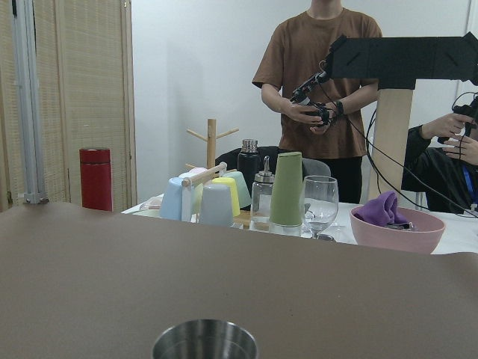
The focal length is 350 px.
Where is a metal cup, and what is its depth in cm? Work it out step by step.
Location: (202, 338)
Endpoints: (158, 339), (254, 339)
Size in the image = 254 − 158 = 96 px
Physical size ≈ 4.5 cm
Distance = focal length × physical size ÷ size in the image = 350 × 4.5 ÷ 96 = 16.4 cm
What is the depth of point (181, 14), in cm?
246.7
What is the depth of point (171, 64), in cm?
255.0
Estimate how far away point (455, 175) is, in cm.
135.0
